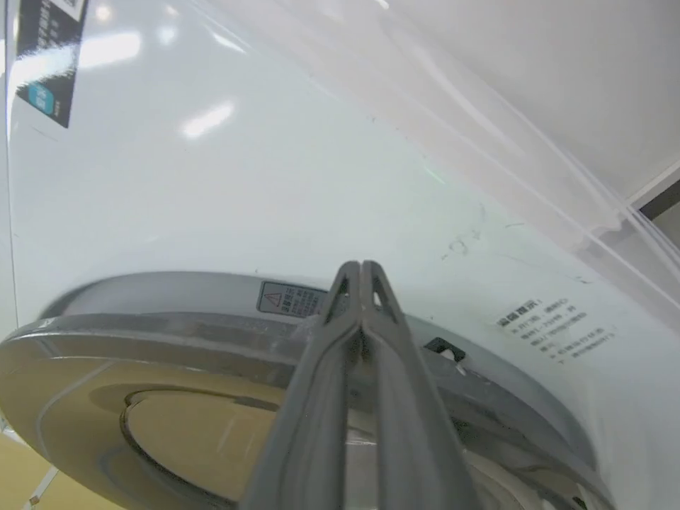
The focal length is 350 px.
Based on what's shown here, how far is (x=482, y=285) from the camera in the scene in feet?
0.473

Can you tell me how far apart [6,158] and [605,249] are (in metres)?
0.274

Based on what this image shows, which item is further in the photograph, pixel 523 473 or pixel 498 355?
pixel 498 355

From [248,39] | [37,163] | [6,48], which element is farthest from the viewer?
[37,163]

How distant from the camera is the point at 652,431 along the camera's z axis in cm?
18.9

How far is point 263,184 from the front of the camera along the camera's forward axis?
0.443 ft

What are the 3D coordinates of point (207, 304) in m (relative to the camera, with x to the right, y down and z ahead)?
(-0.063, 0.024, 0.169)

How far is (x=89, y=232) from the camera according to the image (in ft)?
0.575

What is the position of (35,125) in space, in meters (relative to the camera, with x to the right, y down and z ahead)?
(-0.128, -0.054, 0.146)

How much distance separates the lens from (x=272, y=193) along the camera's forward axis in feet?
0.448

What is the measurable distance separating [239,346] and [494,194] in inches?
4.29

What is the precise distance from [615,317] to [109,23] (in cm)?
22.2

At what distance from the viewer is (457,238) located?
0.435 ft

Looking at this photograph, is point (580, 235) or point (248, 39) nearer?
point (248, 39)

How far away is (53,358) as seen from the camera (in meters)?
0.164

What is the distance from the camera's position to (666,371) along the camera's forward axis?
0.157 m

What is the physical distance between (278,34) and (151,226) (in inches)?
4.06

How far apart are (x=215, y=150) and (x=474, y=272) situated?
0.368 ft

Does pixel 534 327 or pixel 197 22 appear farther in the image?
pixel 534 327

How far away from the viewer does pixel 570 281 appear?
0.135 m

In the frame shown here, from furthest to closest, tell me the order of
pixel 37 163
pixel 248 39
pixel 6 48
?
pixel 37 163 > pixel 6 48 > pixel 248 39

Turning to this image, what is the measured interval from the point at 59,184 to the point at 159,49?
0.091 m

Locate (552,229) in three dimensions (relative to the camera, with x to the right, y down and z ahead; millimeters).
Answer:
(82, -10, 130)
